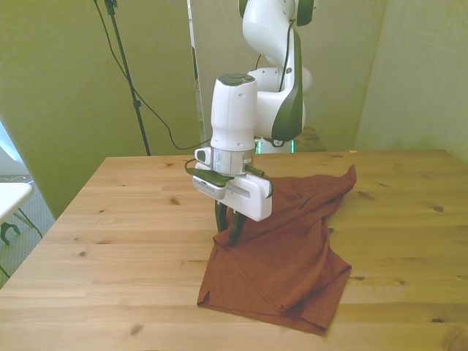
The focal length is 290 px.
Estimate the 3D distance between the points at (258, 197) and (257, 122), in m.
0.157
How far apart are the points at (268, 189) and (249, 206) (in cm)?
5.1
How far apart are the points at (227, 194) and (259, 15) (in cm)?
39.3
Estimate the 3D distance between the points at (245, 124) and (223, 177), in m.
0.114
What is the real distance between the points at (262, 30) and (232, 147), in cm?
29.2
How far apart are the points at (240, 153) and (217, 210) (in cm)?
16.1
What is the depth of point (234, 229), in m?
0.604
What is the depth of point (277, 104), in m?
0.566
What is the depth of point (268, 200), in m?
0.539
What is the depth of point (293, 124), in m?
0.565
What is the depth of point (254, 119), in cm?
52.5
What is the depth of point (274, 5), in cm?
62.8
